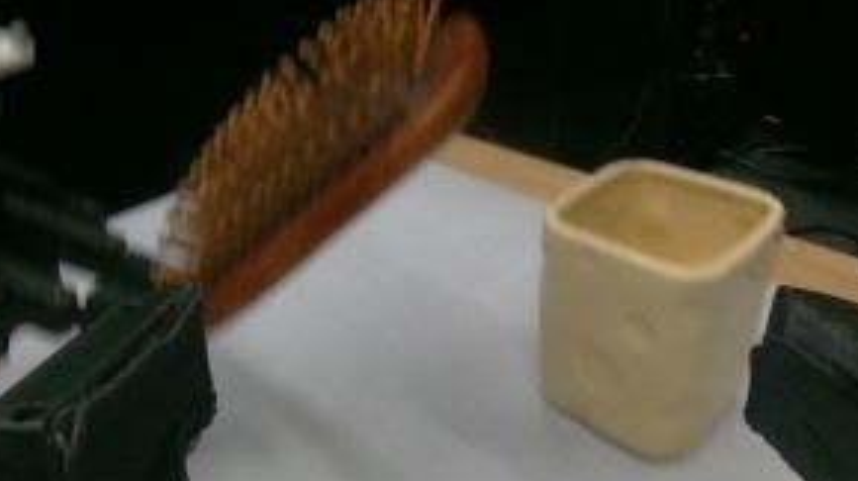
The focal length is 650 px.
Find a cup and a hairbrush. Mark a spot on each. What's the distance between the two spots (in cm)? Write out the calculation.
Cup: at (663, 233), depth ≈ 31.9 cm
Hairbrush: at (360, 141), depth ≈ 17.8 cm
Gap in the image plane ≈ 13.9 cm
Depth gap = 31.9 − 17.8 = 14.1 cm
Distance = √(gap in the image plane² + depth gap²) = √(13.9² + 14.1²) = 19.8 cm
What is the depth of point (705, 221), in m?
0.302
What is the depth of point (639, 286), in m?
0.253
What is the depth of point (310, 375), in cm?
37.7
